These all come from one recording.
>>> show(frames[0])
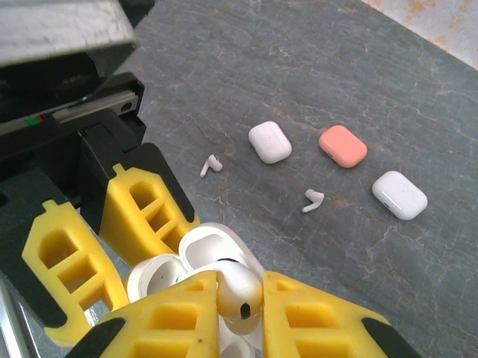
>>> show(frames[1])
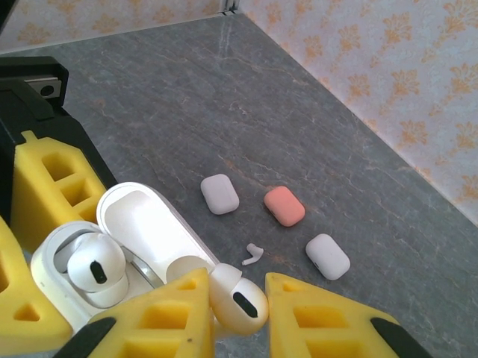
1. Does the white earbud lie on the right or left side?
left
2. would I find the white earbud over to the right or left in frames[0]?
right
